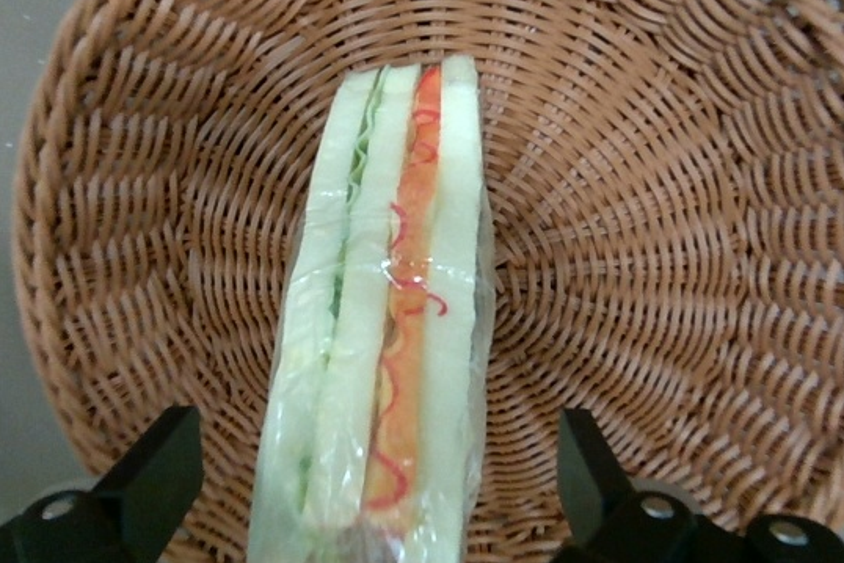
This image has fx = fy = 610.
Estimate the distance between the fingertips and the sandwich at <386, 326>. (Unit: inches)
1.1 in

